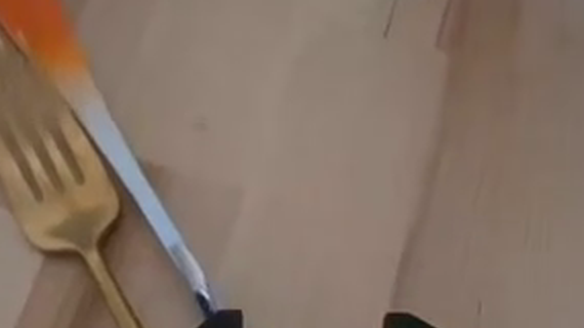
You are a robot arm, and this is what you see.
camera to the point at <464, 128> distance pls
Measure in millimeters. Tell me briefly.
The z-distance from the camera to the point at <464, 128> is 206 mm.
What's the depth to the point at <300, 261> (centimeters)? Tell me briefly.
The distance between the lens and the point at <300, 261> is 18.1 cm.
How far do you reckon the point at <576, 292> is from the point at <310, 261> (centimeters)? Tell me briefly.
From the point at <576, 292> to the point at <310, 261> it is 7.5 cm.
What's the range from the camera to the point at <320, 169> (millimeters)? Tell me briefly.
From the viewpoint of this photo, the point at <320, 169> is 194 mm away.
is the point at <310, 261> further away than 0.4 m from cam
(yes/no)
No.
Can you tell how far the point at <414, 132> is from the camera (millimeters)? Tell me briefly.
In this image, the depth of the point at <414, 132> is roughly 203 mm.
